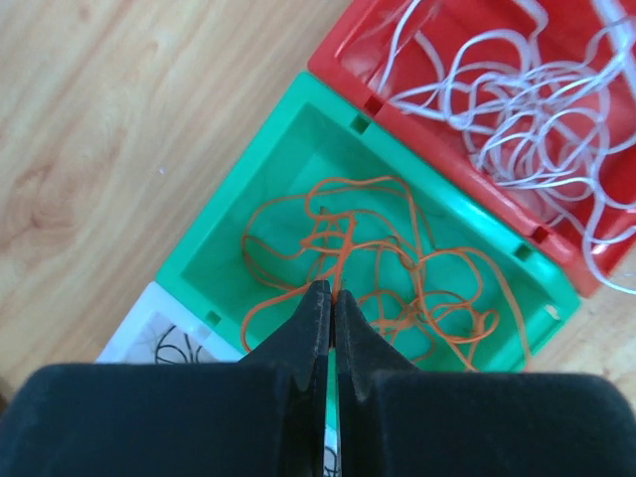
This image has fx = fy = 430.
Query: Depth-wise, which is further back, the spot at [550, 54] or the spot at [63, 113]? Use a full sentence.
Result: When the spot at [550, 54] and the spot at [63, 113] are compared by camera distance, the farther is the spot at [63, 113].
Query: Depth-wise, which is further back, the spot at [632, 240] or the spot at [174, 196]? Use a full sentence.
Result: When the spot at [632, 240] and the spot at [174, 196] are compared by camera distance, the farther is the spot at [174, 196].
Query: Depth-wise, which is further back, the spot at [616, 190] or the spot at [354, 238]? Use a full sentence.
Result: When the spot at [616, 190] and the spot at [354, 238] are compared by camera distance, the farther is the spot at [354, 238].
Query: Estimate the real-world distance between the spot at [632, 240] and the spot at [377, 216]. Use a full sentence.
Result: Going straight from the spot at [632, 240] to the spot at [377, 216] covers 13.3 centimeters.
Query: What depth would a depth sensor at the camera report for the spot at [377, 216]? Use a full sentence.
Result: From the lens, the spot at [377, 216] is about 26.1 centimeters away.
